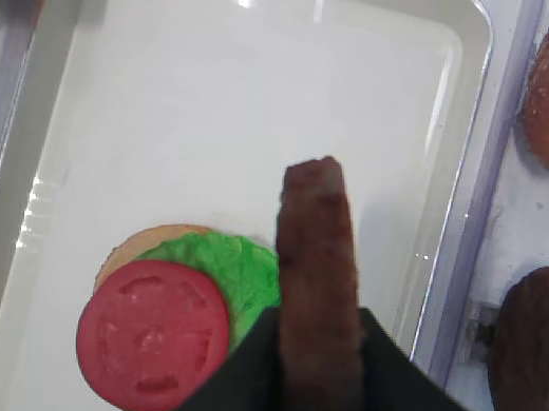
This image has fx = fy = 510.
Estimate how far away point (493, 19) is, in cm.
30.2
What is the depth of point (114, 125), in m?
0.310
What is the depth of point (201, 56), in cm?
31.0
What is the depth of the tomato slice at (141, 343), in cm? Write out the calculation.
Actual size ≈ 8.3 cm
Edge pixels: (95, 390), (208, 277)
Size in pixels = √((208 − 95)² + (390 − 277)²) = 160 px
Distance from the camera = focal length × actual size ÷ size in pixels = 510 × 8.3 ÷ 160 = 26.5 cm
